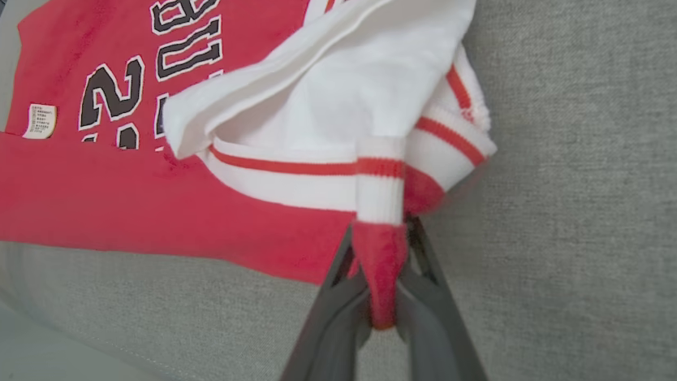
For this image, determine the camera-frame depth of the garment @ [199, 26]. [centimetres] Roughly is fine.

21 cm

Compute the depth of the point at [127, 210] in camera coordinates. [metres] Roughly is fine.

0.21 m

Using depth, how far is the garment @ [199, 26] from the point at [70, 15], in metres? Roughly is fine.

0.17 m

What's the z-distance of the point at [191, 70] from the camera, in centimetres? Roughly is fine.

21 cm

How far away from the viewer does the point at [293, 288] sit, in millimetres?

166 mm

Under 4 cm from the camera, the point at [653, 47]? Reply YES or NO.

NO

